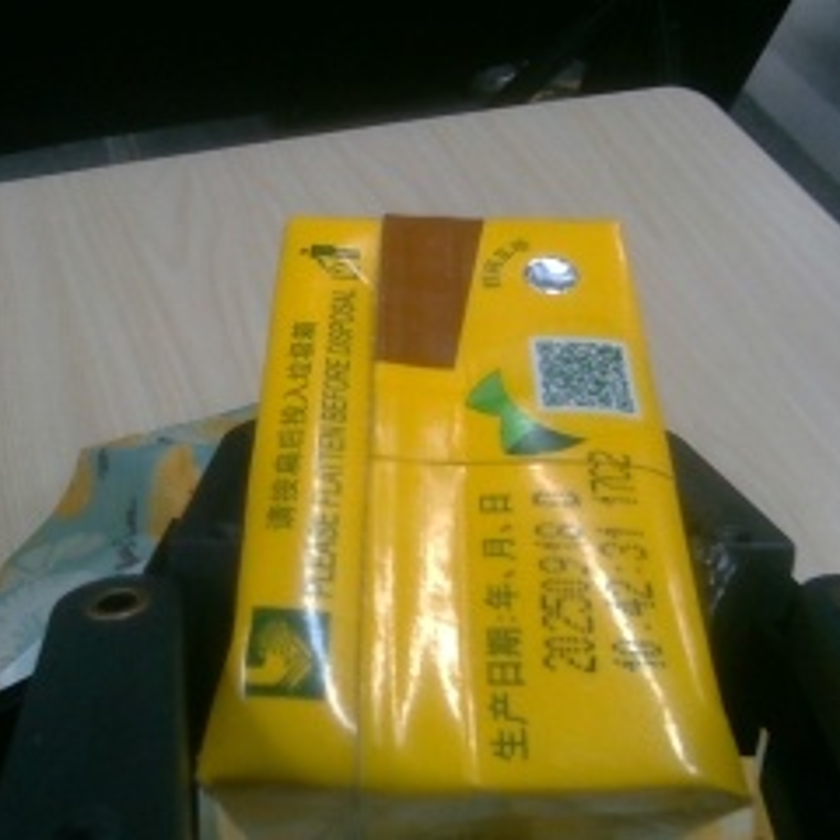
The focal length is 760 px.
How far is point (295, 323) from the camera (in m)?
0.085
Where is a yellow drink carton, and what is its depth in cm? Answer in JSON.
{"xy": [470, 694], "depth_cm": 6.4}
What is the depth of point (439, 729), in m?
0.063
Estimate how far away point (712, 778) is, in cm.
6.1
